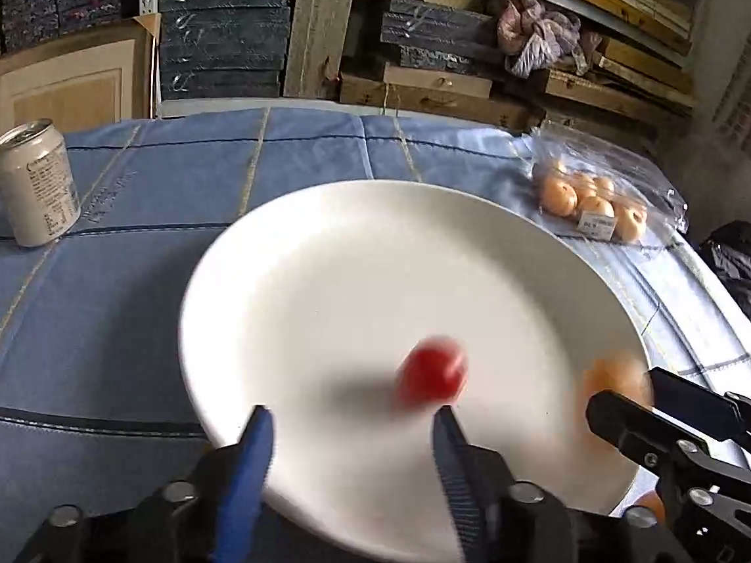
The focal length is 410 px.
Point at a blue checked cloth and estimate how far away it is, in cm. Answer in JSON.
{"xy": [14, 382], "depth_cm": 16.6}
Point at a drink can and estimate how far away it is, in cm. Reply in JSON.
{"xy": [29, 169], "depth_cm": 20.2}
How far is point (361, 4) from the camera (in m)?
0.995
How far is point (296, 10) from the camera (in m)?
0.913
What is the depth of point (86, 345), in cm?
19.4
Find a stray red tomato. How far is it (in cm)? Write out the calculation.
Location: (430, 376)
Edges: (398, 372), (466, 372)
Apparent span = 466 - 398 = 68 px
Actual span ≈ 3.1 cm
Depth = focal length · actual span / apparent span = 410 · 3.1 / 68 = 18.7 cm
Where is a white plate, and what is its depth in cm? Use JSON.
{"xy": [306, 305], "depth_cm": 22.7}
